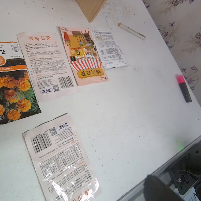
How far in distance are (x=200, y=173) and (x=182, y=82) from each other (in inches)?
12.90

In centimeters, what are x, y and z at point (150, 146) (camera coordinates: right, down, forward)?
(13.5, 12.2, 48.9)

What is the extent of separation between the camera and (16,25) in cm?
35.7

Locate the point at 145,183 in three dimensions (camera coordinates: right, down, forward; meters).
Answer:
(0.026, 0.047, 0.106)

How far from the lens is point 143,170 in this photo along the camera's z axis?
443 mm

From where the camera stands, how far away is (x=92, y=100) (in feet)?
1.374

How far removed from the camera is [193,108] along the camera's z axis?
2.280 ft

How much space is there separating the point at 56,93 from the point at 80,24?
0.251 meters

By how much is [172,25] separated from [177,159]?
58.6 centimetres

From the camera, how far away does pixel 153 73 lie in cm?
62.6

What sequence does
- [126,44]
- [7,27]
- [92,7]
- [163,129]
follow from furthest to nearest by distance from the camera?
[126,44], [163,129], [92,7], [7,27]

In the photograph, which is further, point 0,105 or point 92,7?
point 92,7

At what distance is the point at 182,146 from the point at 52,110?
44.5 centimetres

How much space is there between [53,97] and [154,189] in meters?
0.299

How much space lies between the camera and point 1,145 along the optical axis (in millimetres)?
263

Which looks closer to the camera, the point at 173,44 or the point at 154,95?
the point at 154,95

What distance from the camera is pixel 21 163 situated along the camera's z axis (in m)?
0.276

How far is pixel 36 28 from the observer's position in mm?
389

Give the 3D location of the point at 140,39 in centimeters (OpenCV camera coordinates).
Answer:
(14.6, -22.7, 65.5)

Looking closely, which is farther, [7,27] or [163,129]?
[163,129]

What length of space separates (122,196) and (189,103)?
46.2cm

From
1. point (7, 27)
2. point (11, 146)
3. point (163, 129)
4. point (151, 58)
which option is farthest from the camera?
point (151, 58)

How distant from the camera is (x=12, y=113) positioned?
0.945ft
